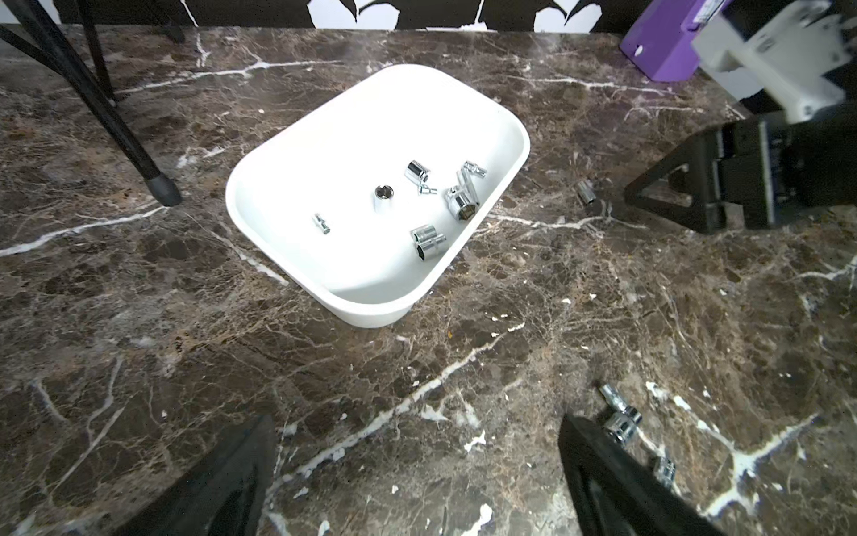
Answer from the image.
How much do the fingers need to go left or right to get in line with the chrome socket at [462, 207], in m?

right: 0.040

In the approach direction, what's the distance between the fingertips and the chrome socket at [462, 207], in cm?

21.9

